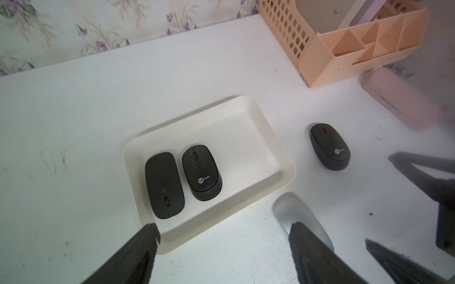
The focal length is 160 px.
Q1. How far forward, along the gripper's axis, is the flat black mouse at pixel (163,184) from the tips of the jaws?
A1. about 15.6 cm

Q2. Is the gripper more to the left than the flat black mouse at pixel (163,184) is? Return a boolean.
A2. false

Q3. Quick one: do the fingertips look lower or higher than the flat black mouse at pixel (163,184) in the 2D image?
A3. lower

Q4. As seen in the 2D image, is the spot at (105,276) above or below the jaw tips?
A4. below

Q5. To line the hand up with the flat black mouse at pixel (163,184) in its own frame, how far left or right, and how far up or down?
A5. 10.8 cm left, then 10.4 cm down

